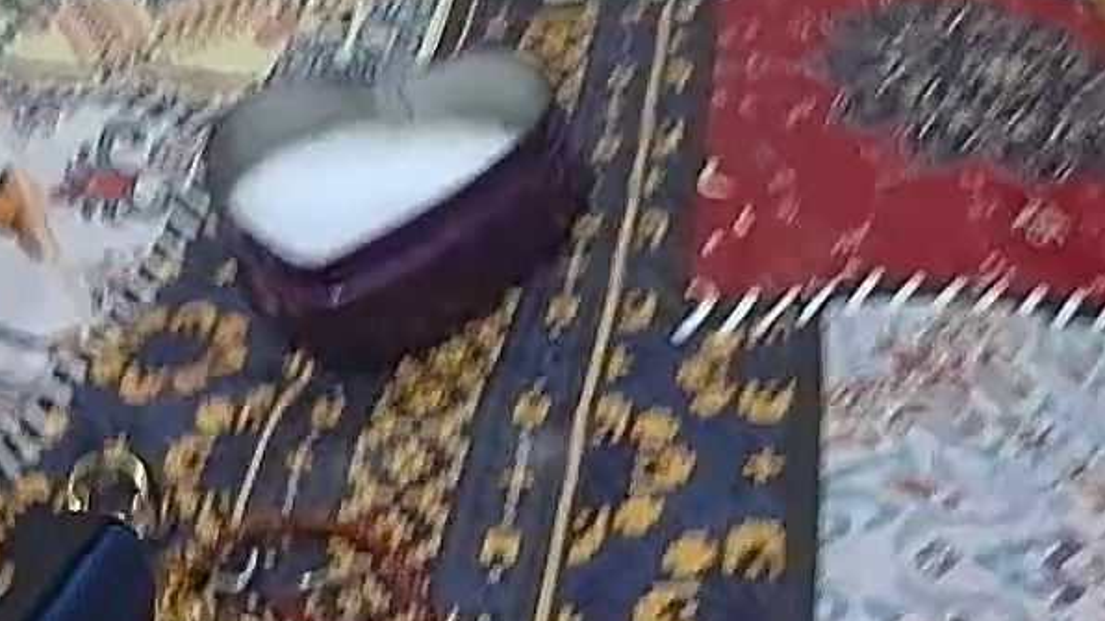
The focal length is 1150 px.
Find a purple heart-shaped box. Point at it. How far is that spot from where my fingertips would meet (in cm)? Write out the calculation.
Where the fingertips would meet: at (641, 525), depth ≈ 12.9 cm
Purple heart-shaped box: at (436, 215), depth ≈ 26.3 cm
Ahead = object depth - fingertip depth = 26.3 - 12.9 = 13.4 cm
Right of the fingertips ≈ -4.6 cm
Down from the fingertips ≈ -3.5 cm
Total distance = sqrt(ahead^2 + right^2 + down^2) = sqrt(13.4^2 + (-4.6)^2 + (-3.5)^2) = 14.6 cm
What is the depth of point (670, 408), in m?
0.243
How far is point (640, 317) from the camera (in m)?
0.270
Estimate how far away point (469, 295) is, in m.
0.275
